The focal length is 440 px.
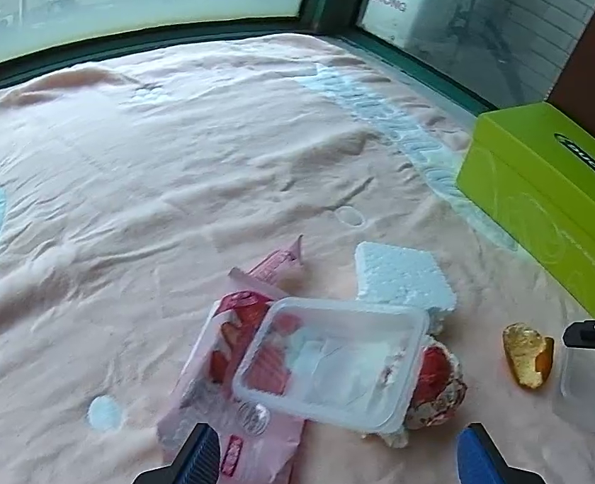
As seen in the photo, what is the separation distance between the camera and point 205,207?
12.62 inches

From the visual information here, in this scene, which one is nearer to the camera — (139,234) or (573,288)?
(139,234)

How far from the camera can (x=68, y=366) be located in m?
0.21

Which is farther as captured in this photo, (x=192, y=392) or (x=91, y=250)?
(x=91, y=250)

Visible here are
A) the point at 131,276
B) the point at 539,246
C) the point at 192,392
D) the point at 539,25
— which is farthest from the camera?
the point at 539,25

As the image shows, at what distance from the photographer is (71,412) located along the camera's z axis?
189 mm

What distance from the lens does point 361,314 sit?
198mm

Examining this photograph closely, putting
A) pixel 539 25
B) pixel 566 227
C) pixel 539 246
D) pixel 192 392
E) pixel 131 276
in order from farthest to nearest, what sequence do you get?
pixel 539 25, pixel 539 246, pixel 566 227, pixel 131 276, pixel 192 392

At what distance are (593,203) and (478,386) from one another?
18.6 cm

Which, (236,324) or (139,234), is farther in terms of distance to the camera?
(139,234)

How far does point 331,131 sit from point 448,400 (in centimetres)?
31.5

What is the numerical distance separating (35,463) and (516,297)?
346 mm

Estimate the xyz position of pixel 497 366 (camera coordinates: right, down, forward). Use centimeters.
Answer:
(13.3, 7.9, 25.9)

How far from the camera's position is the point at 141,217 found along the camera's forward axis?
0.30 meters

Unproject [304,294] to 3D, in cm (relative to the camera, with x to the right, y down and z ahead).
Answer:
(0.5, 3.3, 27.5)

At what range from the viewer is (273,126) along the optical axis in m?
0.43

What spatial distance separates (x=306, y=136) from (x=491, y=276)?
22.0cm

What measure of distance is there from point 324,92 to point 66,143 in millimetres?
309

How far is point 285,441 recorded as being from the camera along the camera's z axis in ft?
0.63

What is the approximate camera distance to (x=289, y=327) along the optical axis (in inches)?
8.72

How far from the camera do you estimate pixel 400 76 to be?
2.147 feet

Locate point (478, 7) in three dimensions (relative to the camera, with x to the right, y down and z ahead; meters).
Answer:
(0.432, -0.619, 0.927)

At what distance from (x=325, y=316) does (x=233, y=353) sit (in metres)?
0.05
